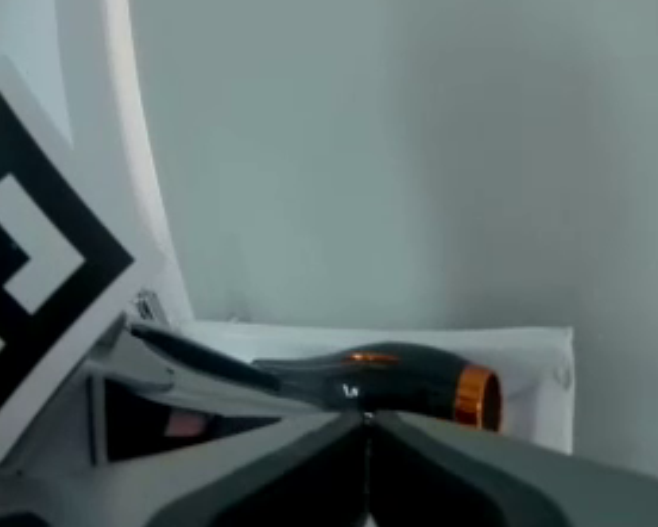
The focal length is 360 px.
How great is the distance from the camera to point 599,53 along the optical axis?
27.8 cm

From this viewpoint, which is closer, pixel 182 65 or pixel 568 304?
pixel 568 304

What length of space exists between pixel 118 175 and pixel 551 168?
29.72 inches

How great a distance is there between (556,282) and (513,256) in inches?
2.49

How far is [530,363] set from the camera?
9.85 inches

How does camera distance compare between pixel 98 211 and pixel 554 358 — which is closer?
pixel 98 211

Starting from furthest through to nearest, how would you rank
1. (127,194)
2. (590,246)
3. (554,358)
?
1. (127,194)
2. (590,246)
3. (554,358)

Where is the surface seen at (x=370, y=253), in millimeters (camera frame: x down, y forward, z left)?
(-13, 515, -60)

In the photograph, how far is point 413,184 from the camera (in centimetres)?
44.5

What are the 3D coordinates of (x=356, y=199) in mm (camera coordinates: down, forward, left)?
(-90, 496, -38)

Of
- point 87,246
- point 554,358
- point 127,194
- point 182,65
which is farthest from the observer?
point 127,194

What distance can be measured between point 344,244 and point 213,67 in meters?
0.378

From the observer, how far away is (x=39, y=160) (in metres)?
0.067

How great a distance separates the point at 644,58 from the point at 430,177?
0.284 metres

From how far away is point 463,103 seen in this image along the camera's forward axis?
37.6cm

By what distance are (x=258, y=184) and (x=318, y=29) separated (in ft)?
0.853

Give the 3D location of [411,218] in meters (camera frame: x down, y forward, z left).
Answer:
(-0.059, 0.462, -0.108)

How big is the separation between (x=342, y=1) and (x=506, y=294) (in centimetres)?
44.5

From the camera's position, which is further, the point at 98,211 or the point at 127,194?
the point at 127,194

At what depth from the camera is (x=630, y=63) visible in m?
0.263

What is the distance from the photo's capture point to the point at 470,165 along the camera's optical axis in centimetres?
39.8

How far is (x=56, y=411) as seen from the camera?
0.077 metres

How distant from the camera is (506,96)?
1.141 ft
